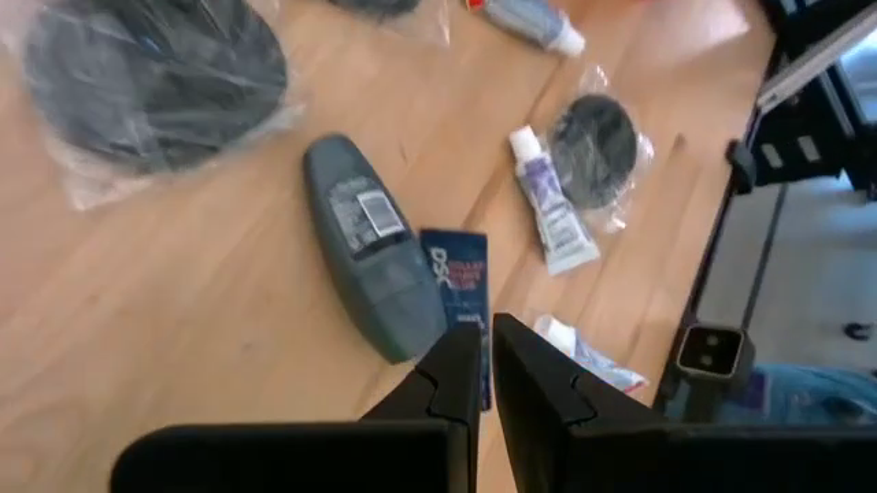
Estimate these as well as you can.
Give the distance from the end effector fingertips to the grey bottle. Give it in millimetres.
about 104 mm
